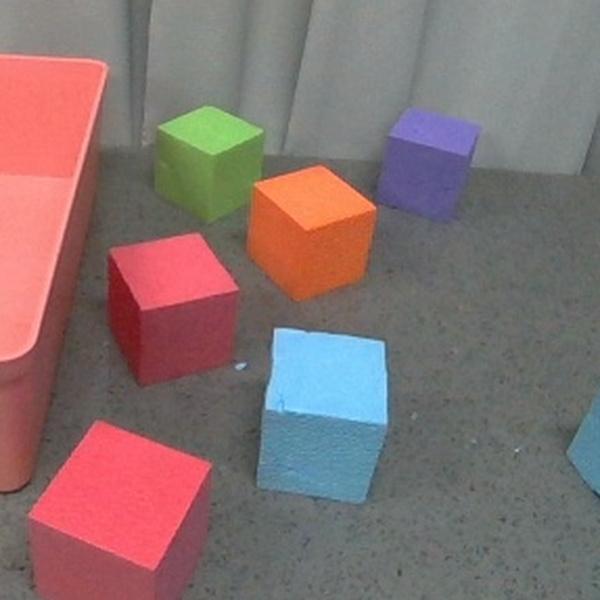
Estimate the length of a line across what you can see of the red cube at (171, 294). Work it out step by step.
Real span ≈ 8.3 cm
Opposite edges: (160, 238), (187, 374)
Span in pixels = sqrt((187 - 160)^2 + (374 - 238)^2) = 139 px
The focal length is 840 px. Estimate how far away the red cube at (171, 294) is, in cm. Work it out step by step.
Distance = focal length * real span / span in pixels = 840 * 8.3 / 139 = 50.2 cm
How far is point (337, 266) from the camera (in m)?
0.576
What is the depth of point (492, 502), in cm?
43.8
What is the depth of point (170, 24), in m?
0.688
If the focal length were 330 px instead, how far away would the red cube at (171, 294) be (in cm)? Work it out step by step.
Distance = focal length * real span / span in pixels = 330 * 8.3 / 139 = 19.7 cm
